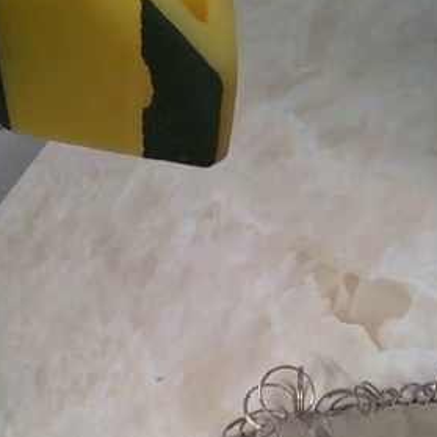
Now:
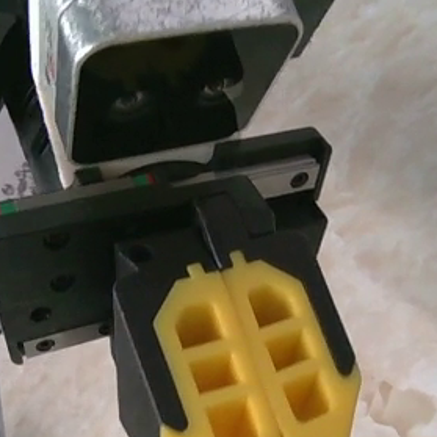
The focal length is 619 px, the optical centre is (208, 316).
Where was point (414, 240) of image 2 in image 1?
[383, 108]
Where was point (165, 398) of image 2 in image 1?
moved
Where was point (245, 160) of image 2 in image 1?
moved
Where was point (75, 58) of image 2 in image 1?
out of view
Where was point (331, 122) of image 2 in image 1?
out of view
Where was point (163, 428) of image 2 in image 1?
moved
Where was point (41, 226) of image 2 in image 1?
moved
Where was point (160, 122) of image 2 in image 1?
out of view
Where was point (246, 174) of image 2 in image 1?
out of view
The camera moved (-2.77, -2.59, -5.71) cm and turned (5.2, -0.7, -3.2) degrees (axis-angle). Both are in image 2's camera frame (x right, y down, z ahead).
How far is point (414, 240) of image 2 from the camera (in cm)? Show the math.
Same point in image 1: (383, 108)
Lens distortion: small
Corrected for the turn = (383, 108) rotated by (-5.2, 0.7, 3.2) degrees = (396, 178)
Disparity in y = 178 - 240 = -62 px
Pixels from centre = 178 - 316 = -138 px
Depth = (focal length · move down - pixels from centre · move ahead) / disparity = (619 · (-2.59) - (-138) · (-5.71)) / (-62) = (-1603.21 - 787.98) / (-62) = -2391.19 / (-62) = 38.6 cm
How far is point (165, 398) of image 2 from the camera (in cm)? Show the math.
Same point in image 1: it moved, so can't triangulate
Depth ≈ 13.3 cm
